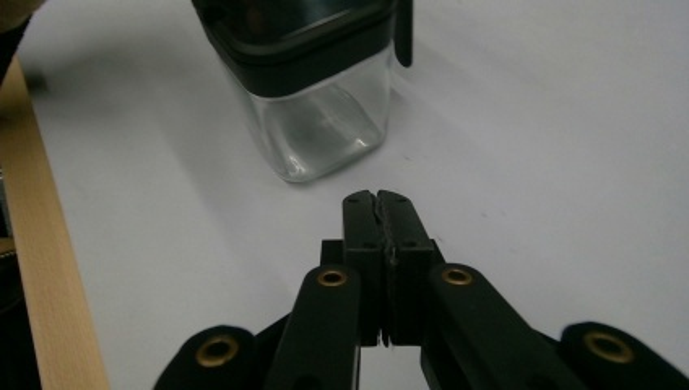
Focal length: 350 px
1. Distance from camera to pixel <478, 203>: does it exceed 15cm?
Yes
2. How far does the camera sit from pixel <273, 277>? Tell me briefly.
The z-distance from the camera to pixel <273, 277> is 17.2cm.
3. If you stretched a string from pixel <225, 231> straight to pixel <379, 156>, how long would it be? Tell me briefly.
Pixel <225, 231> and pixel <379, 156> sit about 9.6cm from each other.
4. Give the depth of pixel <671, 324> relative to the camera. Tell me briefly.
Pixel <671, 324> sits 15.1cm from the camera.
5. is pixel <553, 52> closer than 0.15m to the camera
No
